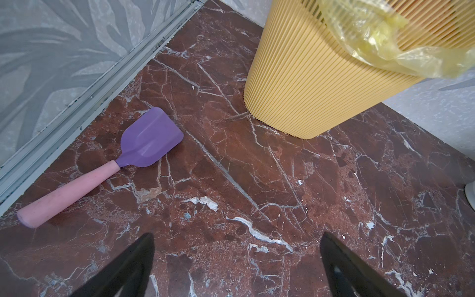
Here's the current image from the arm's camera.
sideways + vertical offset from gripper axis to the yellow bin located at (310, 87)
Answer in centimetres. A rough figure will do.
Shift 10 centimetres to the right and 5 centimetres up.
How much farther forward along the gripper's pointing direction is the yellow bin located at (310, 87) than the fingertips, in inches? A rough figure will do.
7 inches along the approach axis.
